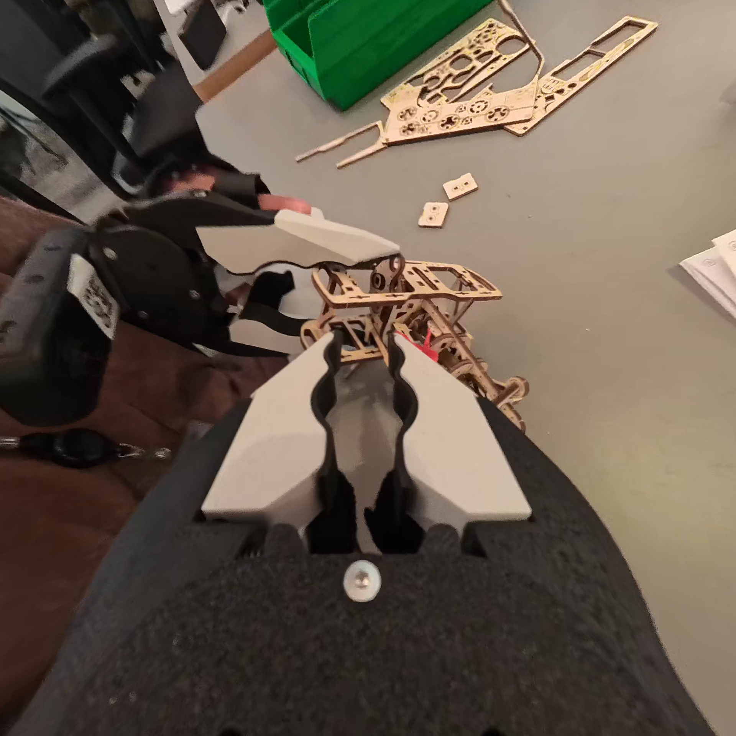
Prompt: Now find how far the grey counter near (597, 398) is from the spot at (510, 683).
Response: 23.2 centimetres

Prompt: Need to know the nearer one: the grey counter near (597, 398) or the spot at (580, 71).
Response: the grey counter near (597, 398)

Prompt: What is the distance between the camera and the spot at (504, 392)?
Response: 14.1 centimetres

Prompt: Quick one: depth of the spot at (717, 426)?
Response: 19.4 centimetres

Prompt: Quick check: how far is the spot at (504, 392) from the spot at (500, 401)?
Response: 0.5 centimetres

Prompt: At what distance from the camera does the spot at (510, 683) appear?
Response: 4.0 centimetres

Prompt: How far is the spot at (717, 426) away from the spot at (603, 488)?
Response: 7.8 centimetres

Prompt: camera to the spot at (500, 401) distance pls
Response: 14.2 centimetres

